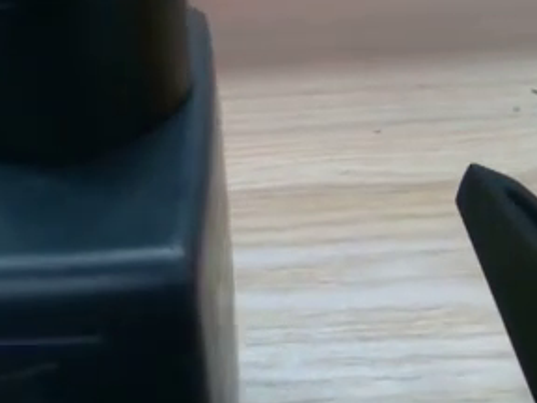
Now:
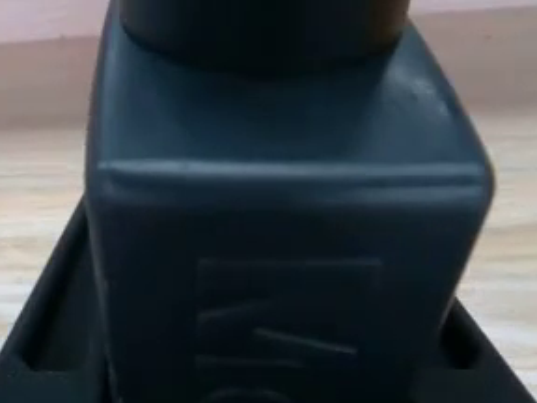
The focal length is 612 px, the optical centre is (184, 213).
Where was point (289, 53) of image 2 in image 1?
on the gripper
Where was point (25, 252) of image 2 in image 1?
out of view
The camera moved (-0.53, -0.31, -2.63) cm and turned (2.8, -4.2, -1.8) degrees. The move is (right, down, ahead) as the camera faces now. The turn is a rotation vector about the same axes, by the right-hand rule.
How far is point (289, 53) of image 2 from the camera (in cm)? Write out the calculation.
In image 1: it moves with the camera, so can't triangulate
Depth by eye: about 6.0 cm
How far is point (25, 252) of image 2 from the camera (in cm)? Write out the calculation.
In image 1: out of view, so can't triangulate
Depth by eye: about 25.3 cm
